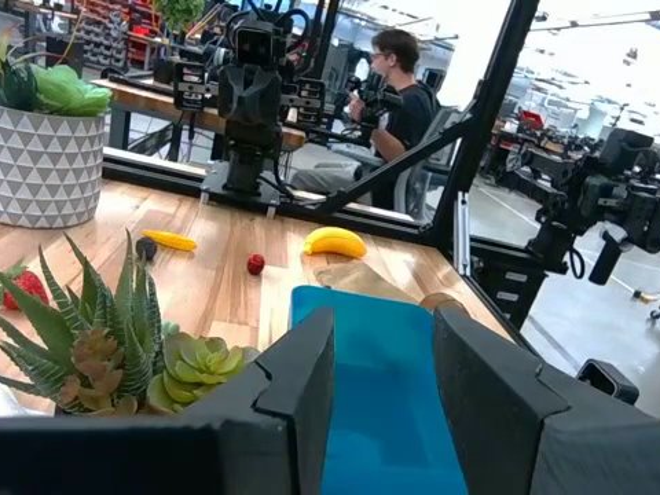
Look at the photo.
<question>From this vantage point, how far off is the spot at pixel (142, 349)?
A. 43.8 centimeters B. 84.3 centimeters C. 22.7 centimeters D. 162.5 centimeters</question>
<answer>C. 22.7 centimeters</answer>
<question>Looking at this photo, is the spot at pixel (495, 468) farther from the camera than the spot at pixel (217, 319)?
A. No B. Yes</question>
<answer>A. No</answer>
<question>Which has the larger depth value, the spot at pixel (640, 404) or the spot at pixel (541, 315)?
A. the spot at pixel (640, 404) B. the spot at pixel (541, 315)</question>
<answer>B. the spot at pixel (541, 315)</answer>
